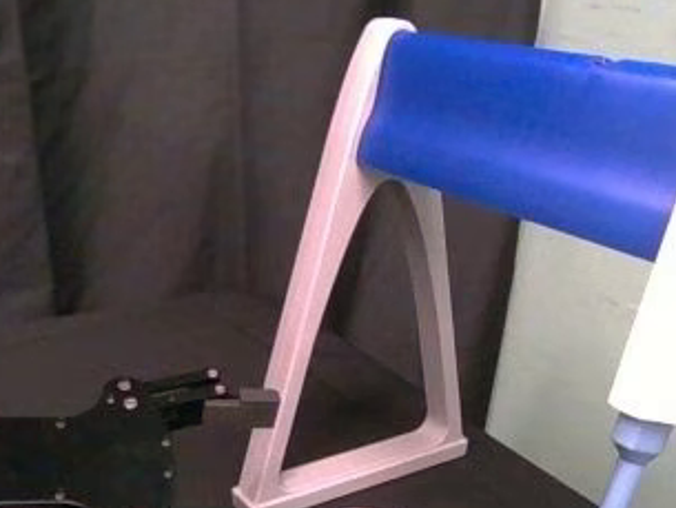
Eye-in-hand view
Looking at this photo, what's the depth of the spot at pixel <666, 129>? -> about 32.7 cm
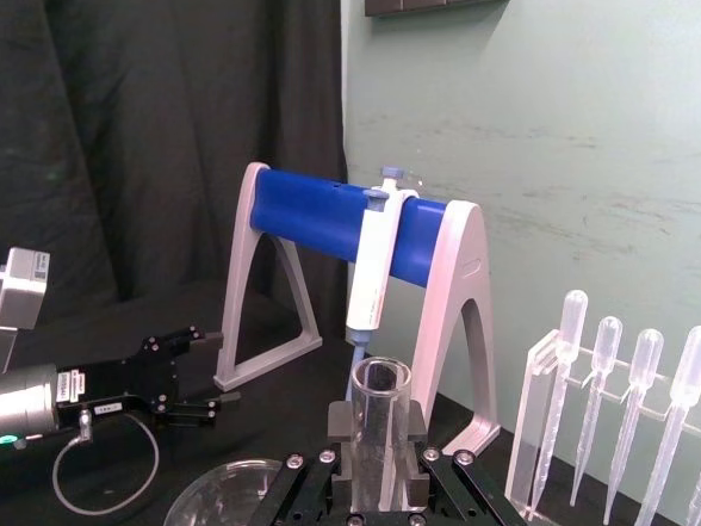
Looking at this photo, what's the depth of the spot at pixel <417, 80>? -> about 84.5 cm
